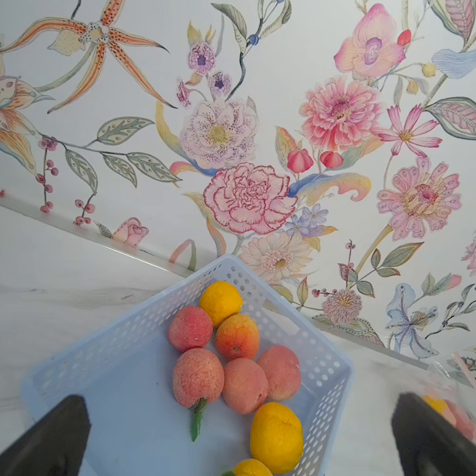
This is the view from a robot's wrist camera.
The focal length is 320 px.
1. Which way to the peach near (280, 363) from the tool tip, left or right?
right
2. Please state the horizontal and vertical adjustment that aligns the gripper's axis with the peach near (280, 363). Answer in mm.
52 right / 259 down
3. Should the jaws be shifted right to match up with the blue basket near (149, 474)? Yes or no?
No.
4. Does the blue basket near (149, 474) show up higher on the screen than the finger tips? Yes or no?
No.
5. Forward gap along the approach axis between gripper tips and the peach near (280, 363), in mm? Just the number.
253
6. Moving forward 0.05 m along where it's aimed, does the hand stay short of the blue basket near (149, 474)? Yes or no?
Yes.
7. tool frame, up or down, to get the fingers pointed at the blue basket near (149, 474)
down
